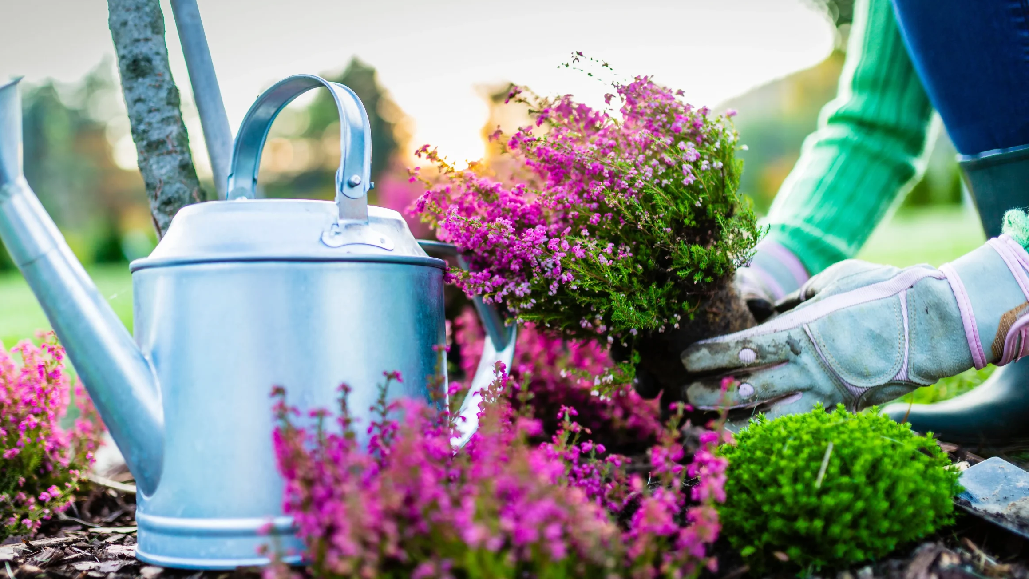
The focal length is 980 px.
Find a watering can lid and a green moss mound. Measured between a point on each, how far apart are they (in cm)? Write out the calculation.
Watering can lid: at (282, 236), depth ≈ 62.9 cm
Green moss mound: at (833, 489), depth ≈ 57.4 cm
Difference across the image ≈ 36.7 cm
Depth difference = 62.9 - 57.4 = 5.5 cm
Straight-line distance = √(difference across the image² + depth difference²) = √(36.7² + 5.5²) = 37.1 cm
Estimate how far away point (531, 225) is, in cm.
73.0
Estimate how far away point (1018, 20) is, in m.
0.748
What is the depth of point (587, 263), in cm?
70.4
